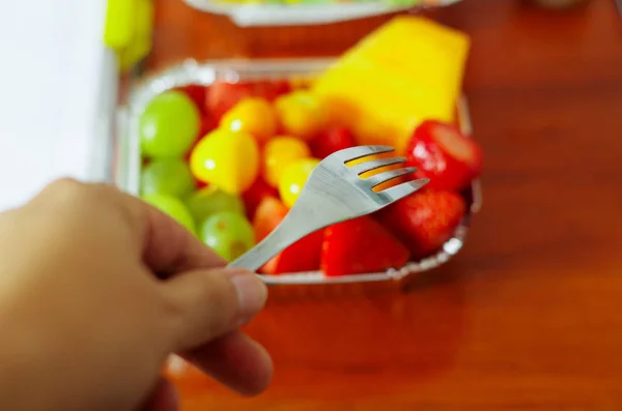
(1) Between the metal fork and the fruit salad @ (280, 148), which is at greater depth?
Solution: That's the fruit salad.
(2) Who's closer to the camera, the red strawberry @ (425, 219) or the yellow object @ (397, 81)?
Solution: The red strawberry is closest.
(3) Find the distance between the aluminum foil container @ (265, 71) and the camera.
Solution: 52.9 cm or so.
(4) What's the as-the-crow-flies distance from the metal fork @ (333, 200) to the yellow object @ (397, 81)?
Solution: Around 15.7 cm, point to point.
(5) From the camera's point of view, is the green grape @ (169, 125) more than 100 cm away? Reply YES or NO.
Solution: NO
